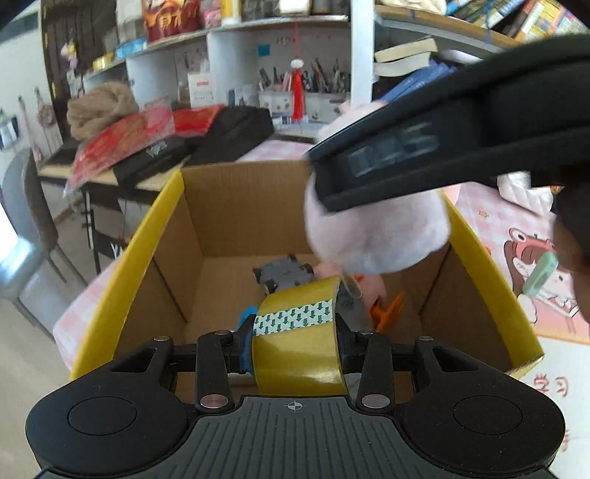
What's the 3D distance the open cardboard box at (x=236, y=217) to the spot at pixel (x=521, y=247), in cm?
41.1 cm.
